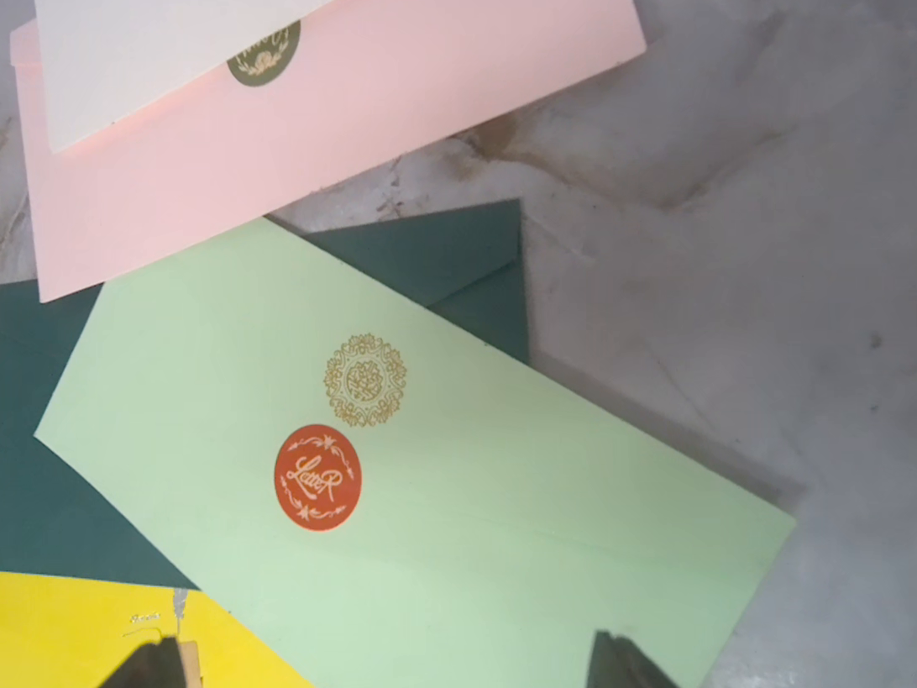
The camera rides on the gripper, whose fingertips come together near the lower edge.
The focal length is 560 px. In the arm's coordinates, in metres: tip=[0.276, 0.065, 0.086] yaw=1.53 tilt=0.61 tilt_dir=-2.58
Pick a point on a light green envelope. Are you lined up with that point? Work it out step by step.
Light green envelope: pixel (420, 543)
Going straight down, the gripper lands at: (486, 541)
Error right in the picture ~ -0.020 m
Error up in the picture ~ -0.003 m
Picture right, in the arm's axes = (cos(yaw), sin(yaw)) = (cos(1.53), sin(1.53)) = (0.041, 0.999)
Picture up, in the arm's axes = (-sin(yaw), cos(yaw)) = (-0.999, 0.041)
Move = error right * picture right + error up * picture up = -0.020 * (0.041, 0.999) + (-0.003) * (-0.999, 0.041) = (0.002, -0.020) m
Target = tip + move = (0.276, 0.065) + (0.002, -0.020) = (0.278, 0.045) m
Length of the move = sqrt(0.002**2 + (-0.020)**2) = 0.02010 m
Lined up (within 0.02 m)? 0.02010 >= 0.02, so no
